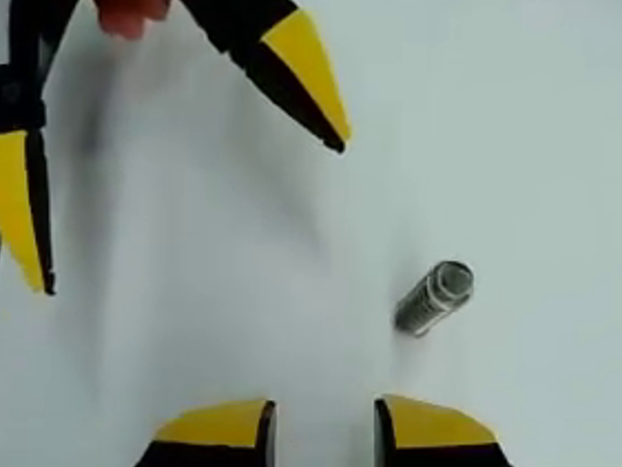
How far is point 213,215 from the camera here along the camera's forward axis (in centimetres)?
20.6

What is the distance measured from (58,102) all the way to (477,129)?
23.0cm

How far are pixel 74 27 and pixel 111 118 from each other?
9.1cm

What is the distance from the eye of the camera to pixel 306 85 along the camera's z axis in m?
0.149

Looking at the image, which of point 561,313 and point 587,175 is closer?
point 561,313

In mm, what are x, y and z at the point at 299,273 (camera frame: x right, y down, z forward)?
(-5, 17, 197)

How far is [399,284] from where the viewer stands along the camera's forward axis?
19.6 centimetres

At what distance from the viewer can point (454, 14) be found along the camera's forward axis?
26.6 centimetres

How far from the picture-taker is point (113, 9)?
17.9cm

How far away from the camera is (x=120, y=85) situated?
0.235 meters

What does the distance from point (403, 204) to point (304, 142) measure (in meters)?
0.056

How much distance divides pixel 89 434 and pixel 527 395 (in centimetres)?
18.3

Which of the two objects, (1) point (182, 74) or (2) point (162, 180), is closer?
(2) point (162, 180)

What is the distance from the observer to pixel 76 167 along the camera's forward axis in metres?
0.213

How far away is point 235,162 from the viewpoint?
0.712 feet

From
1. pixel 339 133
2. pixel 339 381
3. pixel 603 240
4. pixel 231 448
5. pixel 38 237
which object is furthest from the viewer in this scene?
pixel 603 240

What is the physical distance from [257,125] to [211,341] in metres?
0.107

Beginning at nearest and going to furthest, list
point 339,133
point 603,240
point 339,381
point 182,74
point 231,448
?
1. point 231,448
2. point 339,133
3. point 339,381
4. point 603,240
5. point 182,74

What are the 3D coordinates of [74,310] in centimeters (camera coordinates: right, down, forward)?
(-10.3, 3.5, 18.5)

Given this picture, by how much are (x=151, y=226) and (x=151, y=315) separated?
0.041m

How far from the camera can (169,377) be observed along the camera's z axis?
0.177m

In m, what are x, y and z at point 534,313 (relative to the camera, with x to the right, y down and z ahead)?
(0.100, 0.037, 0.192)

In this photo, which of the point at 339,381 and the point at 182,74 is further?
the point at 182,74
